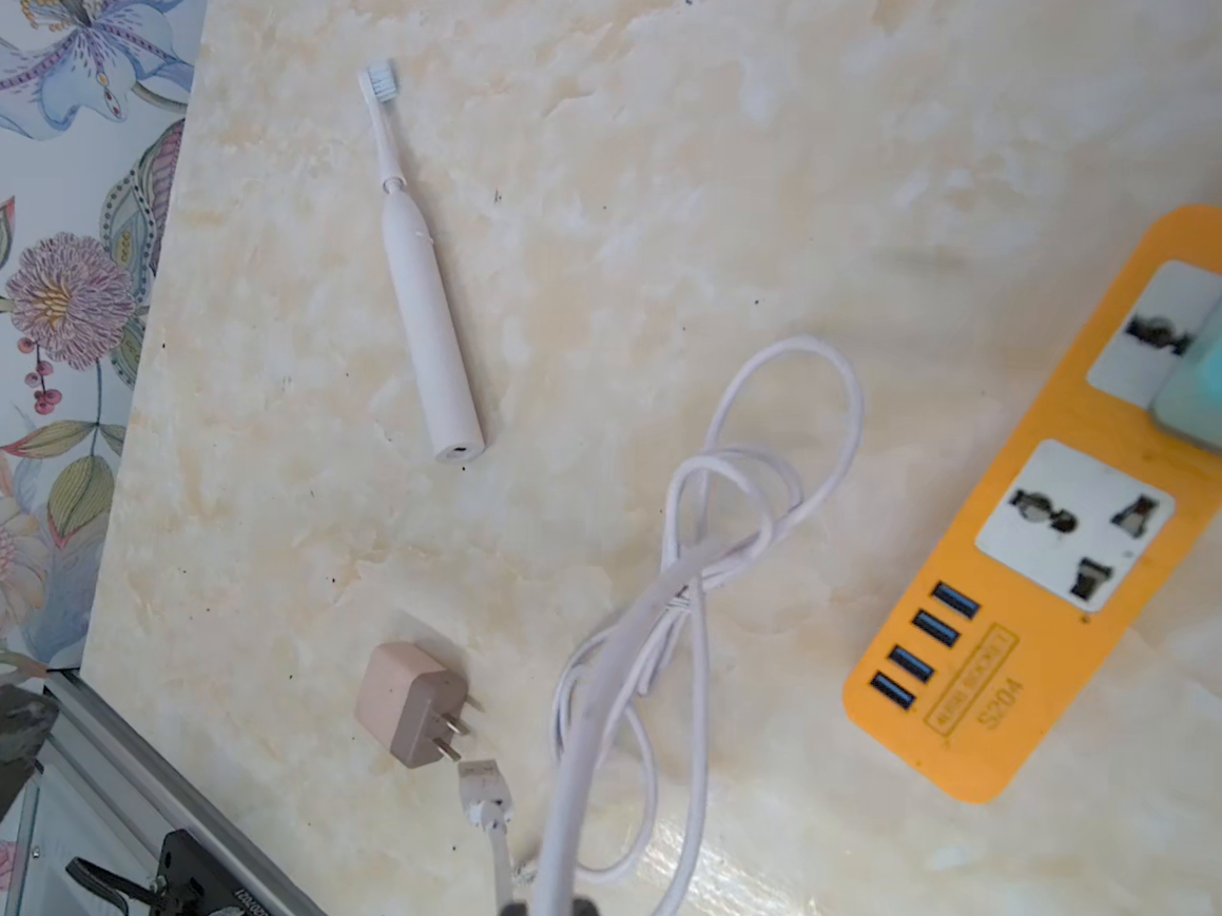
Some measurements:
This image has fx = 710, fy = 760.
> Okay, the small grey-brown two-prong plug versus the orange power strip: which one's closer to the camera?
Should be the orange power strip.
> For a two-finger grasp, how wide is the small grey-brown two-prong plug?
Best guess: 2.0 inches.
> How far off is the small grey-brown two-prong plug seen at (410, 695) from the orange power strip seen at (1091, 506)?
Looks like 10.4 inches.
